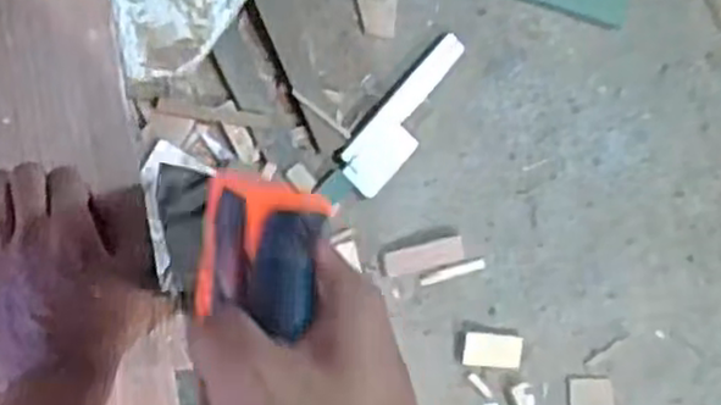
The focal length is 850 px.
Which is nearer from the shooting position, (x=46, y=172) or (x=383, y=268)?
(x=46, y=172)

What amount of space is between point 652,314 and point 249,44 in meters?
0.781

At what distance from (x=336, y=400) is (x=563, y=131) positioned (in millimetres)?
1181

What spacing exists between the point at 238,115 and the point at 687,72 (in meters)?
0.749

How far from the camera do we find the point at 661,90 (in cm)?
140.3

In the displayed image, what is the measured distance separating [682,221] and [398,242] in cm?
48.0

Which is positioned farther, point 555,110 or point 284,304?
point 555,110

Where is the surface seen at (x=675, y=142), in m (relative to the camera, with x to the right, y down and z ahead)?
(0.515, -0.100, 1.396)

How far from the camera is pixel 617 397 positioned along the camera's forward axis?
4.594ft

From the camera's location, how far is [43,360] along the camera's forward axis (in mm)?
448

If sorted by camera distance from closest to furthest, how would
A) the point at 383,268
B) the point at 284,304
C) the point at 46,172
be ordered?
the point at 284,304
the point at 46,172
the point at 383,268

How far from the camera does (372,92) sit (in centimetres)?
129.9

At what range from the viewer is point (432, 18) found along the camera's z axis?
51.53 inches

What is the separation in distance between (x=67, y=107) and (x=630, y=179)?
42.59 inches

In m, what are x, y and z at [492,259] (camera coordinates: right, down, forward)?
(0.208, 0.088, 1.356)

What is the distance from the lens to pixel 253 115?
4.102ft

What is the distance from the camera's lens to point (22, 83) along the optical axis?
497mm

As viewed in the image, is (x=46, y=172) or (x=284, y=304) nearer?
(x=284, y=304)

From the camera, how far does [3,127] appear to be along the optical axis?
49.3 centimetres

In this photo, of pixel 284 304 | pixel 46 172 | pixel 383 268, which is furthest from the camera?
pixel 383 268

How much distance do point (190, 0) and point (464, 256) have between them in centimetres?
88.9

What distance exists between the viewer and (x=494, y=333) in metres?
1.342

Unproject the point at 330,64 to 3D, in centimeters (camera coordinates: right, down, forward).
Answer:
(-4.7, -21.4, 129.8)
